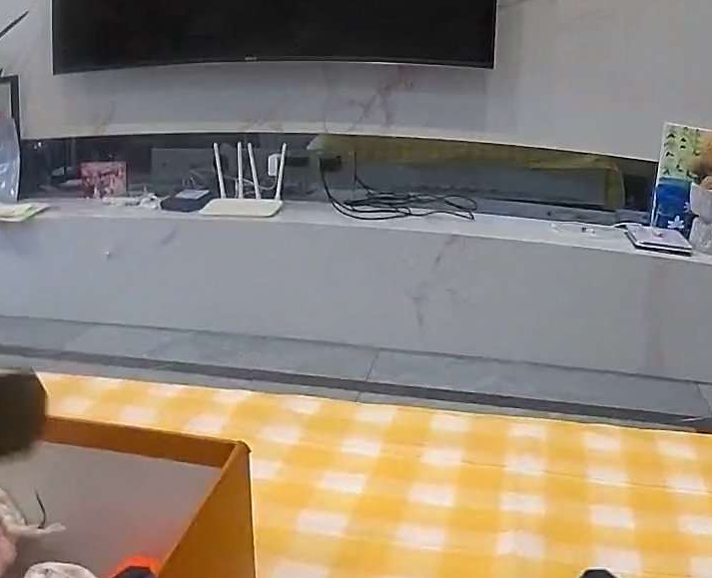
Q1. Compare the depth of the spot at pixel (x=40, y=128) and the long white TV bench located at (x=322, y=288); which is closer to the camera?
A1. The long white TV bench located at (x=322, y=288).

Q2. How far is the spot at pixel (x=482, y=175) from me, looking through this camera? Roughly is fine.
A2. 194 centimetres.

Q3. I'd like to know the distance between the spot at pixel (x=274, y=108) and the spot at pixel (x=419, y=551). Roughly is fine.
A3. 171 centimetres.

